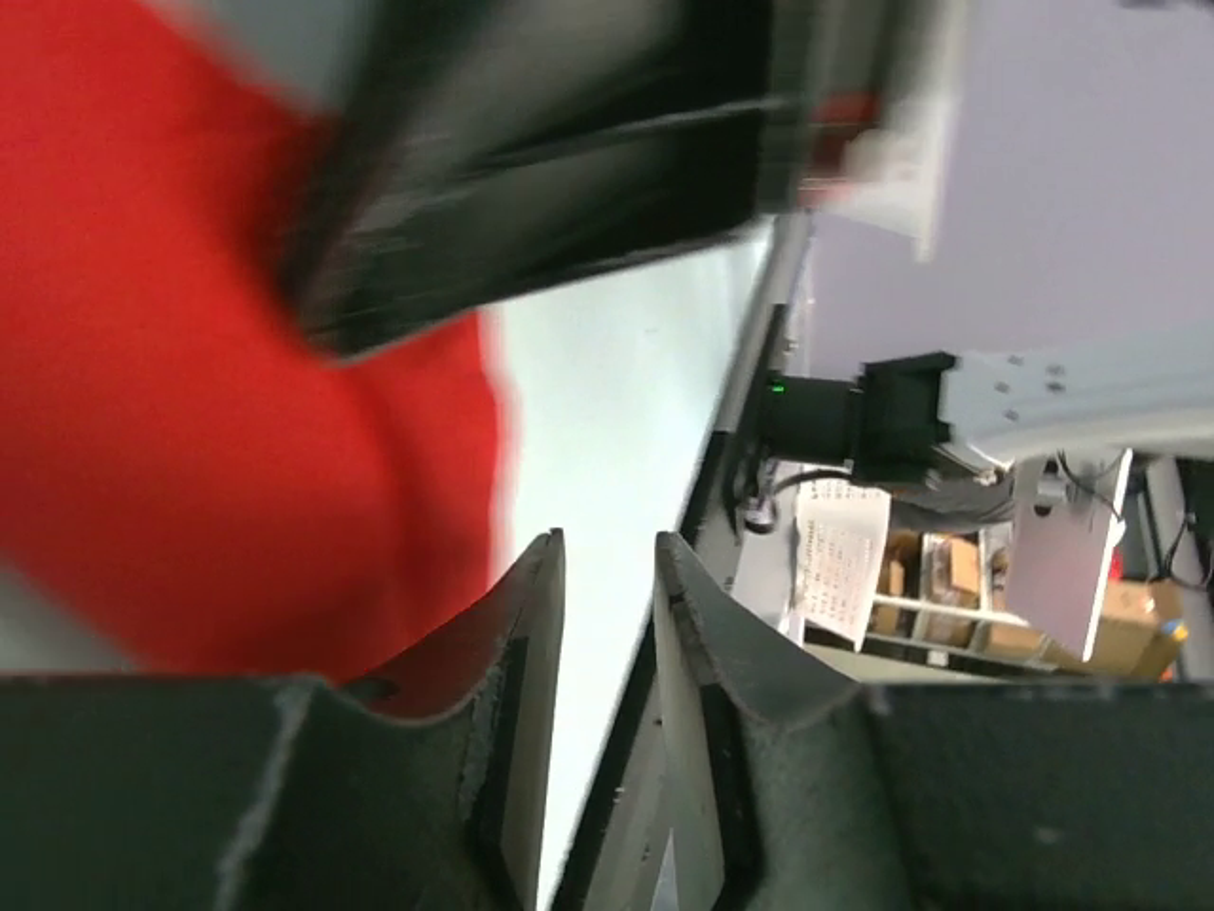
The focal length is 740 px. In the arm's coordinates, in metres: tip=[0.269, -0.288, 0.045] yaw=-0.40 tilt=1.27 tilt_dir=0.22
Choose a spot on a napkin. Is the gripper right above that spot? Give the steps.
Napkin: pixel (192, 380)
Spot straight below the gripper: (439, 525)
Gap right in the picture ≈ -0.056 m
Gap up in the picture ≈ 0.043 m
Picture right, in the arm's axes = (cos(yaw), sin(yaw)) = (cos(-0.40), sin(-0.40)) = (0.921, -0.389)
Picture up, in the arm's axes = (-sin(yaw), cos(yaw)) = (0.389, 0.921)
Move = gap right * picture right + gap up * picture up = -0.056 * (0.921, -0.389) + 0.043 * (0.389, 0.921) = (-0.035, 0.061) m
Goal = tip + move = (0.269, -0.288) + (-0.035, 0.061) = (0.234, -0.227) m
Distance to move = sqrt((-0.035)^2 + 0.061^2) = 0.070 m
Lined up (within 0.02 m)? 0.070 >= 0.02, so no
